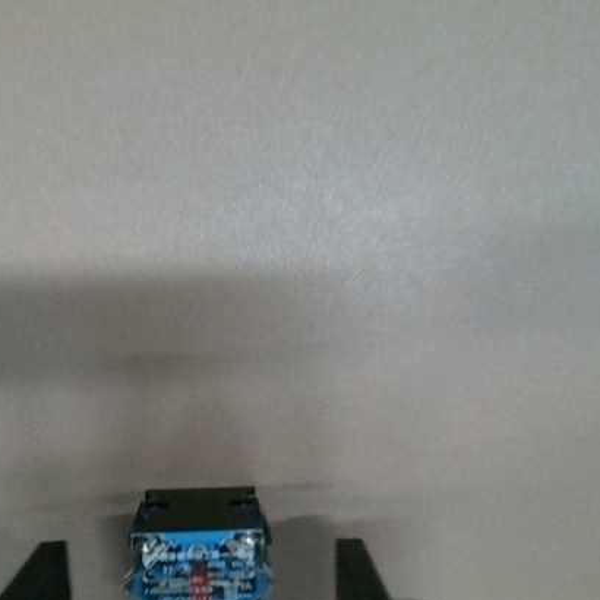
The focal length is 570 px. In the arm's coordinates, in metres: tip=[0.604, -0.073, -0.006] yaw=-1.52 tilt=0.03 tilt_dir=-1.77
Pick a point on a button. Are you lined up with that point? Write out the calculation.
Button: at (195, 578)
Where the gripper would land: (201, 559)
Gap right in the image ≈ 0.000 m
Gap up in the image ≈ 0.010 m (measured parallel to the ground, though from here the point appears below the landing spot)
Image right, in the arm's axes = (cos(yaw), sin(yaw)) = (cos(-1.52), sin(-1.52)) = (0.051, -0.999)
Image up, in the arm's axes = (-sin(yaw), cos(yaw)) = (0.999, 0.051)
Move = gap right · image right + gap up · image up = 0.000 · (0.051, -0.999) + 0.010 · (0.999, 0.051) = (0.010, 0.001) m
Goal = tip + move = (0.604, -0.073) + (0.010, 0.001) = (0.614, -0.072) m
Distance to move = √(0.010² + 0.001²) = 0.010 m
Lined up (within 0.02 m)? 0.010 < 0.02, so yes
